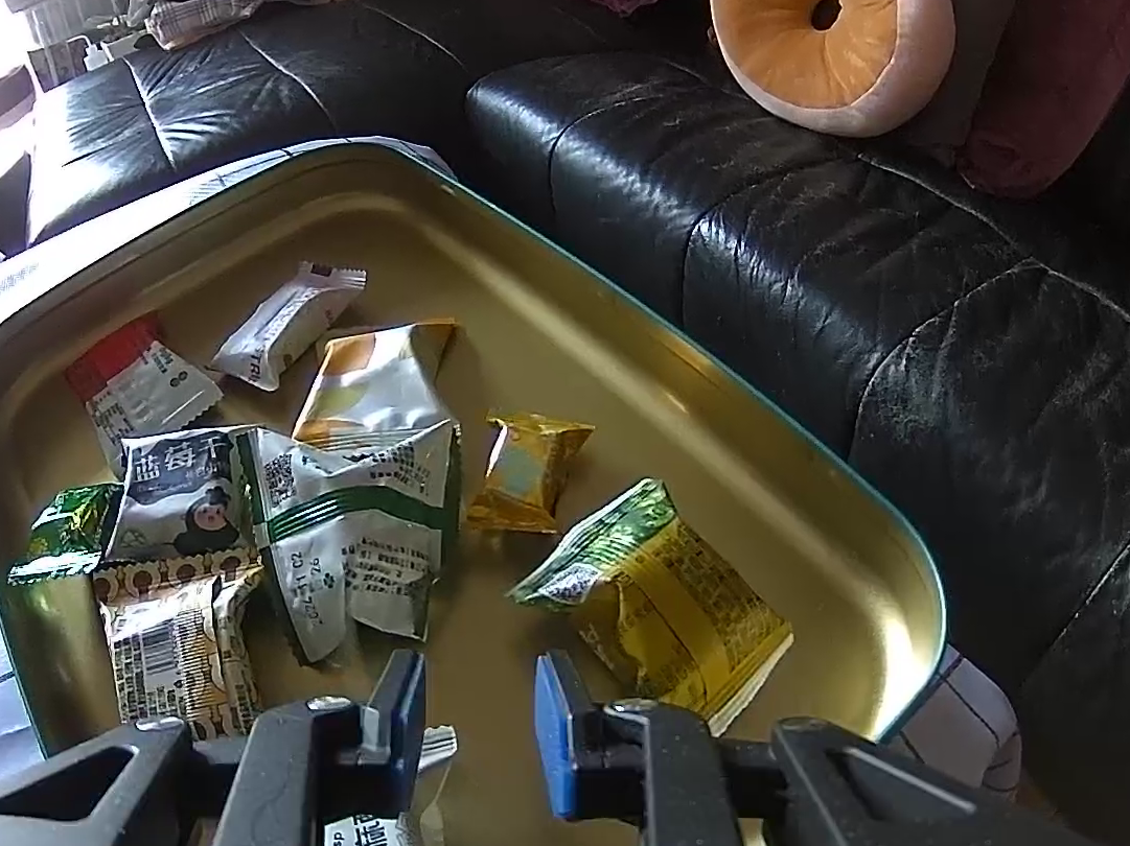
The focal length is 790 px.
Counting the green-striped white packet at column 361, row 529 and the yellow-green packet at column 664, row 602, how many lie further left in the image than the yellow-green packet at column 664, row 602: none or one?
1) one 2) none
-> 1
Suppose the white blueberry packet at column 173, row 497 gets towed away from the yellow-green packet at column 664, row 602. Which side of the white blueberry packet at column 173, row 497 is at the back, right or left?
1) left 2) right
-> 2
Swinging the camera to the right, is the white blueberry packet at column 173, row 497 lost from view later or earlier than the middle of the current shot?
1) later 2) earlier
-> 2
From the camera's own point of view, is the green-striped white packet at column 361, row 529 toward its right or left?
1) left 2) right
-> 1
